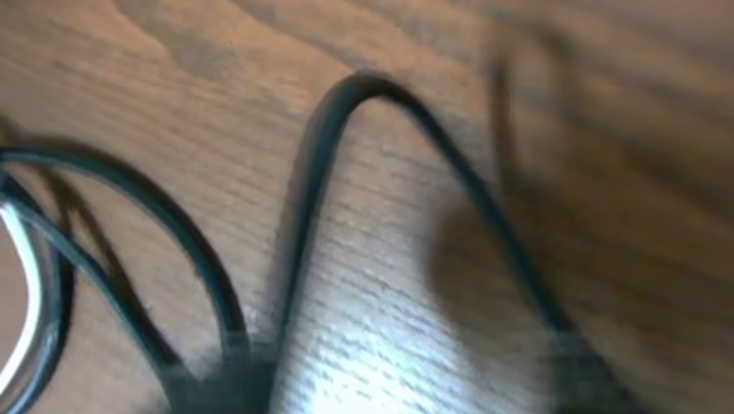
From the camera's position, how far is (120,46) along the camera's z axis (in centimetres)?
17.9

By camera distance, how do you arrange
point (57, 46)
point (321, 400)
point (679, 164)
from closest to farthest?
point (679, 164), point (321, 400), point (57, 46)

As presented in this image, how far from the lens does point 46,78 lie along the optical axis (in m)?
0.187

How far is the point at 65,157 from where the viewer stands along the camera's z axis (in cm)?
18.2

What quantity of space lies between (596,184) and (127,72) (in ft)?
0.444

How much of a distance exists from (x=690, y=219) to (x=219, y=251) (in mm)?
117

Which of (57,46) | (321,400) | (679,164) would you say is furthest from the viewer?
(57,46)

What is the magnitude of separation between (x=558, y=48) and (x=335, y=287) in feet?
0.264

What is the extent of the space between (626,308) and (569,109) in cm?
4.7

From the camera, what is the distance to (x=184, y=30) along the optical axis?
0.172 m

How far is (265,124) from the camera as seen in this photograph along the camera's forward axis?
0.163 m

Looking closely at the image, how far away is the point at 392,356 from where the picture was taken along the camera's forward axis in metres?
0.149

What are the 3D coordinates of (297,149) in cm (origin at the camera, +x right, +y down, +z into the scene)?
(-1.8, -1.5, 15.9)

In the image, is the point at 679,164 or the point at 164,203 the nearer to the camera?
the point at 679,164

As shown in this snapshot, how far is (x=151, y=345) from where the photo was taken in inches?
6.68

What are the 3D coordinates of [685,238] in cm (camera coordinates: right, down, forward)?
(7.0, 0.7, 13.0)

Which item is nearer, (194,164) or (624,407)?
(624,407)

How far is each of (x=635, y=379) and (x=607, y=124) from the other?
58 millimetres

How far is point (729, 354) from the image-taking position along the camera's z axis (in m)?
0.126

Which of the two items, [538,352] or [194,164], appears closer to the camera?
[538,352]

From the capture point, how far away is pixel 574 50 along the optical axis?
139 mm

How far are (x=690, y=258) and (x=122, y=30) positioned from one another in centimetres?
16.6

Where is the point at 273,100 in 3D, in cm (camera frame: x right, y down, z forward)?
(-2.5, -2.9, 16.2)
